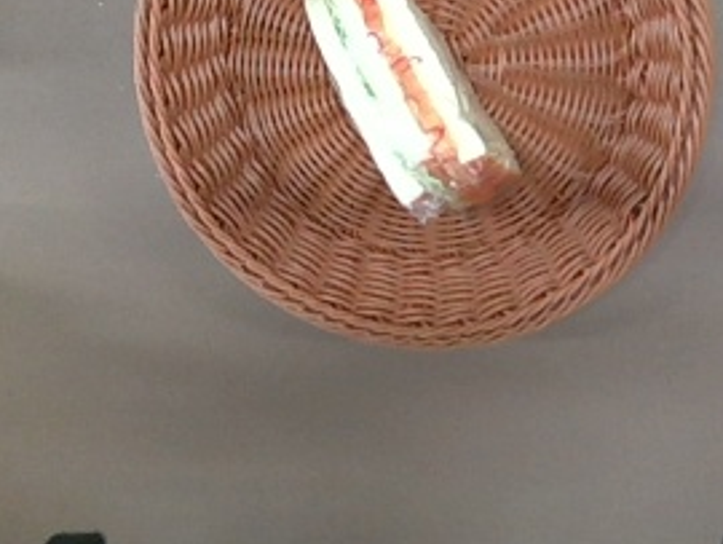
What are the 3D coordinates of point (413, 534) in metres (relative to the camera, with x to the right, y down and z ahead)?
(0.034, 0.164, 0.661)

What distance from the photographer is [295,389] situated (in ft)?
2.113

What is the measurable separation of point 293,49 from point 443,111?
135 millimetres

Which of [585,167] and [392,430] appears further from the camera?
[392,430]

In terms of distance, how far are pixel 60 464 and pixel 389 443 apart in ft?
0.687

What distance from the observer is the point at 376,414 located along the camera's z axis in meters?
0.640

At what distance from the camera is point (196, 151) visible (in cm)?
56.8

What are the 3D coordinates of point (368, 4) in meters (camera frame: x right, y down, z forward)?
(0.004, -0.131, 0.508)

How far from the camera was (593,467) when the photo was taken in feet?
2.057

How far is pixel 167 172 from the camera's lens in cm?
56.1

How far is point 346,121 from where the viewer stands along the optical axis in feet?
1.875

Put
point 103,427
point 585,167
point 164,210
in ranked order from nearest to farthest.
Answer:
1. point 585,167
2. point 164,210
3. point 103,427

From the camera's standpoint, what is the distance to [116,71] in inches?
23.77

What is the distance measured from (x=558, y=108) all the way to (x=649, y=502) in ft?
0.827

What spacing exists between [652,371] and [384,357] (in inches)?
6.28

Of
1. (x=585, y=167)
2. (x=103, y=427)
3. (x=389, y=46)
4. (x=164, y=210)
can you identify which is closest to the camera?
(x=389, y=46)

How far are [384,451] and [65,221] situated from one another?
23.4 cm

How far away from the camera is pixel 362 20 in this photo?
19.94 inches

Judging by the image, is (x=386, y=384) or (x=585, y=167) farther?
(x=386, y=384)

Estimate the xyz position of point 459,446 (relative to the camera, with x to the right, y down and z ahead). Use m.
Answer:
(0.061, 0.106, 0.637)

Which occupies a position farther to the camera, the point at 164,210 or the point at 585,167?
the point at 164,210

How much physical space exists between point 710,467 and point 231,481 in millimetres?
296

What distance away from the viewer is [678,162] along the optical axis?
1.668 ft
